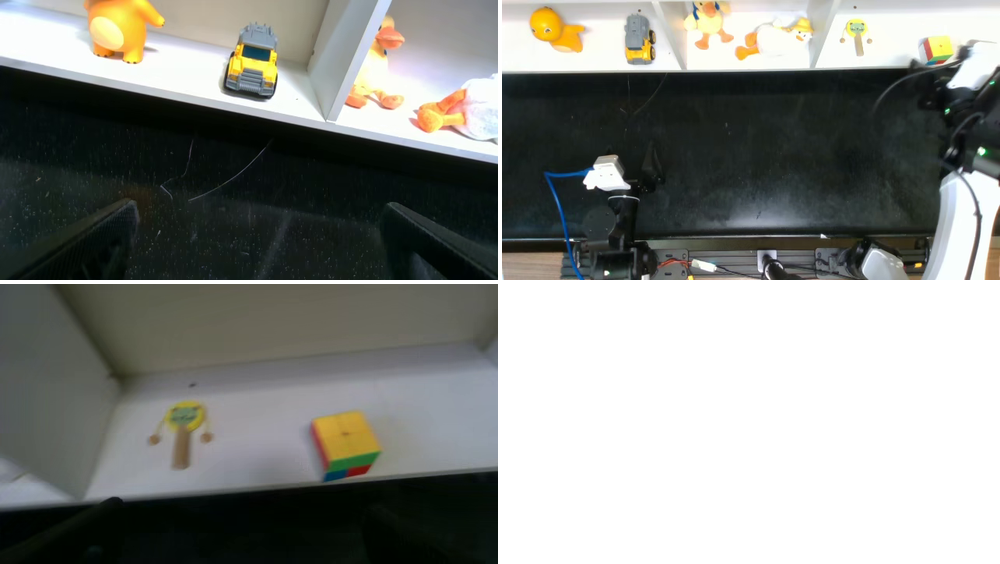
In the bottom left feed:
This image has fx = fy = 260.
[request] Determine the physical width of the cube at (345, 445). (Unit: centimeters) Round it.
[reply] 6 cm.
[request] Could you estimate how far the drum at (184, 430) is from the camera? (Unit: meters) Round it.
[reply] 0.32 m.
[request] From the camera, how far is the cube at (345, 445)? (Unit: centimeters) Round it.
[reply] 24 cm.
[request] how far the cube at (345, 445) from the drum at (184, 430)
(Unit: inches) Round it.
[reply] 7 in.
